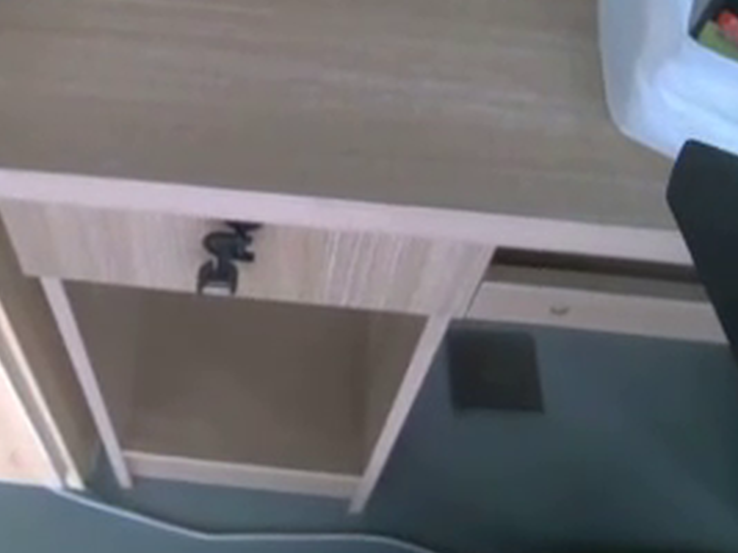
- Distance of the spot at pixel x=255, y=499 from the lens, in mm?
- 1071 millimeters
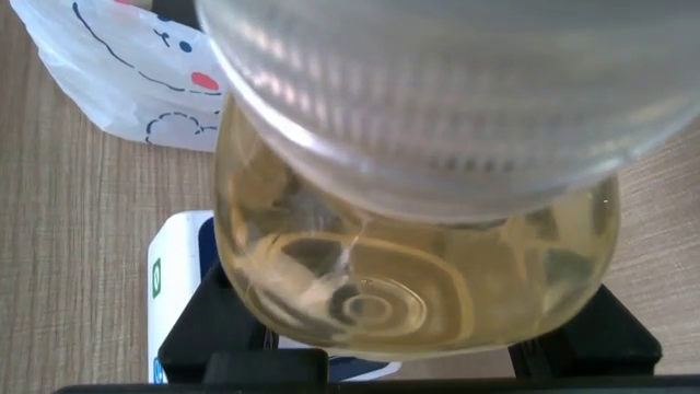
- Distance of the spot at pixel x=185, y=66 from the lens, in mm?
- 193 millimeters
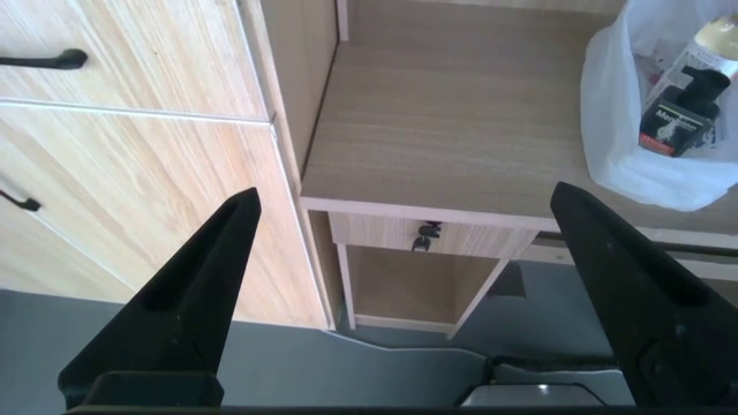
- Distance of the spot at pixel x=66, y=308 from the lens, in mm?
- 1126 millimeters
